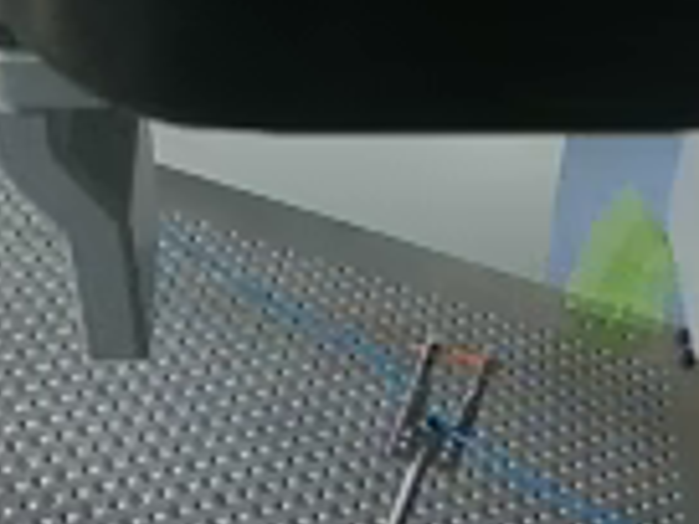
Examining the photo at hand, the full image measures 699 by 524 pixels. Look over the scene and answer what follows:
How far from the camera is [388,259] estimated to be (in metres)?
1.063

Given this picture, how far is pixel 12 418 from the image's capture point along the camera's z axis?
2.643 feet

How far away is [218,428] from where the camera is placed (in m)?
0.848

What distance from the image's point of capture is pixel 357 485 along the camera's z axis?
84.1cm

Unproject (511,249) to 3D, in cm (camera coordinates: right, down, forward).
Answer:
(16.5, -1.3, 159.6)

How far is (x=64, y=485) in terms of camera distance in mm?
773

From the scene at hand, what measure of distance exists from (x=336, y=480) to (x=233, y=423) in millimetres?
65

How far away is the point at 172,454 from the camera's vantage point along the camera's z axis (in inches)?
32.12

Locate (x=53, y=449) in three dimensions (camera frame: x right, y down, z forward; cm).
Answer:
(-15.1, 9.6, 79.4)

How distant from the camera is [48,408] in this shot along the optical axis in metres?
0.820

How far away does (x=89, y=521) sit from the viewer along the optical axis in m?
0.756

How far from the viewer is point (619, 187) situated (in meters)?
1.341

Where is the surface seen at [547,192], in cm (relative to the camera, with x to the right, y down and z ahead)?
(19.7, -6.9, 156.1)
